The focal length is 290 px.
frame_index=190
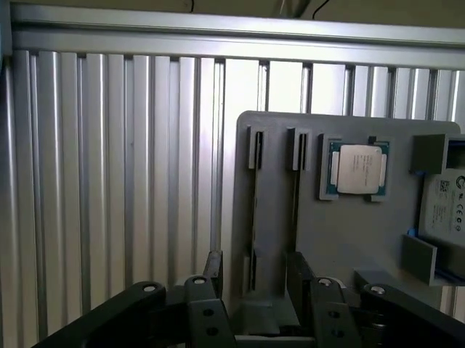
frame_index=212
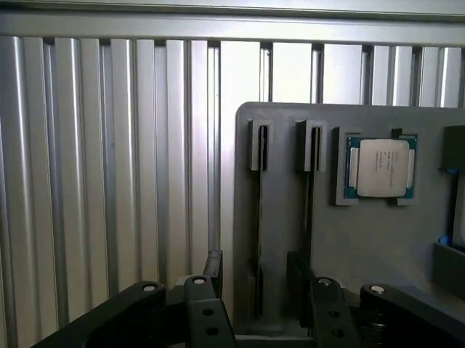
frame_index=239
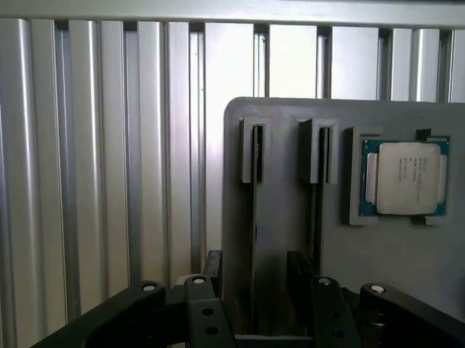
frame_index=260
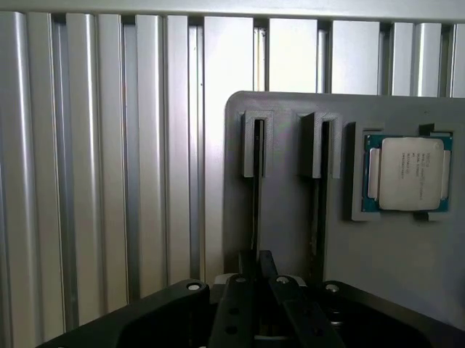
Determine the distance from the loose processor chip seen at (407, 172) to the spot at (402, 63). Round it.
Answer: 7 centimetres
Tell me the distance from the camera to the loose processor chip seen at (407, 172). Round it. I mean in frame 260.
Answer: 16 centimetres
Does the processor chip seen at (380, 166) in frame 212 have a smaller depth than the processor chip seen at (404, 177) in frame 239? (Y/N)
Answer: N
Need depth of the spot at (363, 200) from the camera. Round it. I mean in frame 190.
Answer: 26 centimetres
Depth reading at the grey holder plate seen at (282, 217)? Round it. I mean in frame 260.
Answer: 17 centimetres
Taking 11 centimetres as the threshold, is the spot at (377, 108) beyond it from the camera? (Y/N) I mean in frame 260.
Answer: Y
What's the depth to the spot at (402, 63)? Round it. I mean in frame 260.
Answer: 18 centimetres
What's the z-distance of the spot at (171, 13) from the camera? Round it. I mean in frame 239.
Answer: 17 centimetres
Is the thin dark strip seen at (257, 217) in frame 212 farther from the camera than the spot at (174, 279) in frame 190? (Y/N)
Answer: N
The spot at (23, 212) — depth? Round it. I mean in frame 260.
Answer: 17 centimetres
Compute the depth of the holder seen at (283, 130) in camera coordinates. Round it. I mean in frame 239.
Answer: 17 centimetres
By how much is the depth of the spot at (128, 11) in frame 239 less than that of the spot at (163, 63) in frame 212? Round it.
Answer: 5 centimetres
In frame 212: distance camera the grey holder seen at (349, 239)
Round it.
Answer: 22 centimetres
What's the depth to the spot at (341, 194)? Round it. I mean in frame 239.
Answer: 18 centimetres
